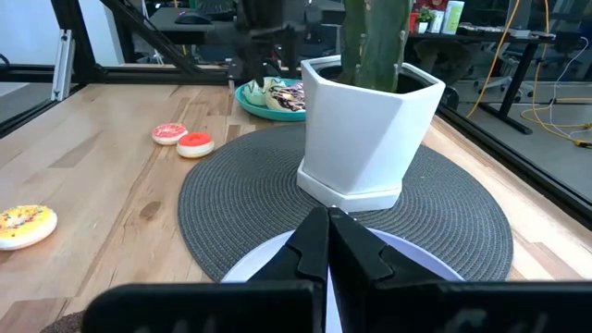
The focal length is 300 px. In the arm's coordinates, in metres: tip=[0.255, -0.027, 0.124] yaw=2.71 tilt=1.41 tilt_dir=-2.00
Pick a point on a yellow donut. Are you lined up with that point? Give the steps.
Yellow donut: at (28, 221)
Spot straight below the gripper: below the picture
Gap right in the picture ≈ -0.254 m
Gap up in the picture ≈ 0.123 m
Picture right, in the arm's axes = (cos(yaw), sin(yaw)) = (cos(2.71), sin(2.71)) = (-0.908, 0.418)
Picture up, in the arm's axes = (-sin(yaw), cos(yaw)) = (-0.418, -0.908)
Move = gap right * picture right + gap up * picture up = -0.254 * (-0.908, 0.418) + 0.123 * (-0.418, -0.908) = (0.179, -0.218) m
Goal = tip + move = (0.255, -0.027) + (0.179, -0.218) = (0.434, -0.245) m
Length of the move = sqrt(0.179^2 + (-0.218)^2) = 0.282 m
Lined up (within 0.02 m)? 0.282 >= 0.02, so no
